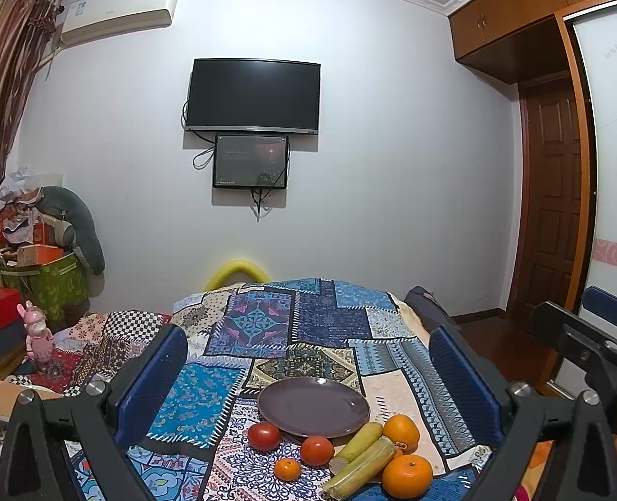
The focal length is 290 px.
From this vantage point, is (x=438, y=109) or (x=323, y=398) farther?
(x=438, y=109)

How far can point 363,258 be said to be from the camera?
177.6 cm

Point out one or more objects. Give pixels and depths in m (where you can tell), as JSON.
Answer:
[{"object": "patchwork cloth", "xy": [261, 316], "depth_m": 0.779}, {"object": "pink toy", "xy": [38, 335]}, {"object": "empty purple plate", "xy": [313, 407], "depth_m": 0.466}, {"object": "small mandarin", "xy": [287, 469], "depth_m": 0.292}]

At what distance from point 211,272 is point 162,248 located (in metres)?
0.32

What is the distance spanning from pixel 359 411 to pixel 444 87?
6.785 ft

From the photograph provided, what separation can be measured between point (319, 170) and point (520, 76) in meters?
1.87

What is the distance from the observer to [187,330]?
0.77m

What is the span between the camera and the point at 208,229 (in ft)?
5.12

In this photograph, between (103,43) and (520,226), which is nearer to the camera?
(103,43)

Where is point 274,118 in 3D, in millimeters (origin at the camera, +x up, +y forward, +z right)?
(706, 1441, -182)

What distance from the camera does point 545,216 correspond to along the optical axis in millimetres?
1644

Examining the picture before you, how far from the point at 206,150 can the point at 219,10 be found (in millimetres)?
958

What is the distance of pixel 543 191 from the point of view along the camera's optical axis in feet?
5.40

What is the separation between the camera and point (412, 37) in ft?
5.10

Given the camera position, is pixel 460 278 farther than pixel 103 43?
Yes

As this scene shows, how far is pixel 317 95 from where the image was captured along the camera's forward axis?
1.47m

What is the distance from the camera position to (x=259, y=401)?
0.45 meters

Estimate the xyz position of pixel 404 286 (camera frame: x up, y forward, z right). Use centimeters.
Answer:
(-24.4, 188.4, 64.7)
